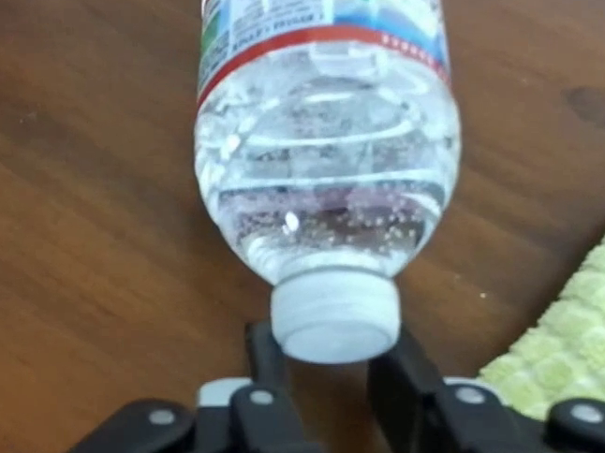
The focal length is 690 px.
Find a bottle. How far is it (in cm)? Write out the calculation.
Location: (325, 124)
Opposite edges: (196, 156), (459, 156)
Size in pixels = 459 − 196 = 263 px
Real size ≈ 5.7 cm
Depth = focal length × real size / size in pixels = 690 × 5.7 / 263 = 15.0 cm
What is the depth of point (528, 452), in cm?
10.2
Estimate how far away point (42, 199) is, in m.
0.202
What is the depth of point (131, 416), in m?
0.118
